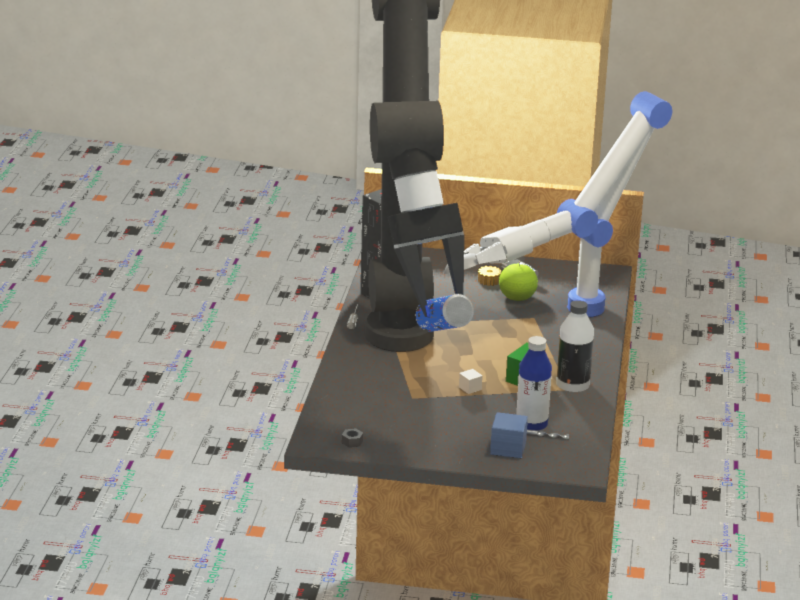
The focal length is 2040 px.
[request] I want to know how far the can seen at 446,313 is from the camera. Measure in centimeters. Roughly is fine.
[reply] About 324 centimetres
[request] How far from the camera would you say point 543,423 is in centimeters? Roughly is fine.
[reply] About 352 centimetres
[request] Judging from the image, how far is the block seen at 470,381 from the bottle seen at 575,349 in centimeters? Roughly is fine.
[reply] About 19 centimetres
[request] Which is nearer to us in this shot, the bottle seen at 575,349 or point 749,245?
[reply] The bottle seen at 575,349
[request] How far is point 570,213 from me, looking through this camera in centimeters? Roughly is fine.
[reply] About 378 centimetres
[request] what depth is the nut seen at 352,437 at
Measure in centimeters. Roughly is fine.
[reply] About 345 centimetres
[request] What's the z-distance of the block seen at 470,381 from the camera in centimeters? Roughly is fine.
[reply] About 362 centimetres
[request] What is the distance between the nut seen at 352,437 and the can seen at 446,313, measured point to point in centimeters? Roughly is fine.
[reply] About 33 centimetres
